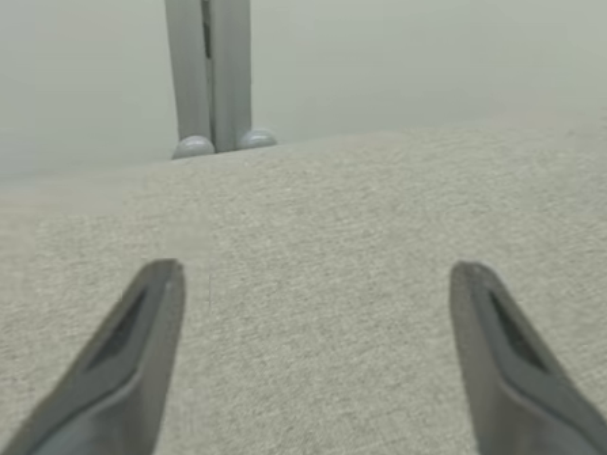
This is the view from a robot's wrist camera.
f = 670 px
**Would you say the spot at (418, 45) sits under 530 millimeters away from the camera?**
No.

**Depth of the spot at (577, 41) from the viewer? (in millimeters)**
774 millimeters.

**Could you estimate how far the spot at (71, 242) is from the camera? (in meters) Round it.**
0.27 meters.

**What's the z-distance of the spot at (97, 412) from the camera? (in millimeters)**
73 millimeters.

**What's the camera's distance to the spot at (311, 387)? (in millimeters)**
206 millimeters.

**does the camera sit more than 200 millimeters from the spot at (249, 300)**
Yes.

